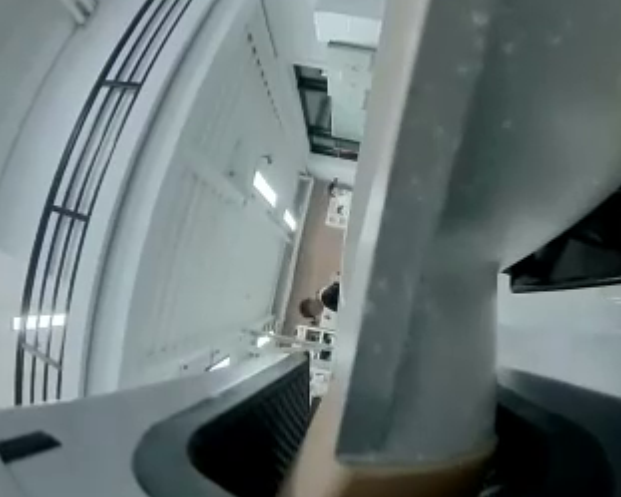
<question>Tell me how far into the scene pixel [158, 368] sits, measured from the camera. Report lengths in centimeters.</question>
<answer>Roughly 287.9 cm.</answer>
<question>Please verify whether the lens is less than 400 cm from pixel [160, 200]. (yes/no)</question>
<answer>Yes.</answer>
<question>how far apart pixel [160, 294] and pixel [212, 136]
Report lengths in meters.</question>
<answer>Roughly 1.627 m.</answer>
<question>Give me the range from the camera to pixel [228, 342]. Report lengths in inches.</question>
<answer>Roughly 176.7 in.</answer>
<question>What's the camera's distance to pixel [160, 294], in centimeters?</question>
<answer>Roughly 282.8 cm.</answer>
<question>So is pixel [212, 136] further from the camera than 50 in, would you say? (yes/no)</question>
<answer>Yes.</answer>
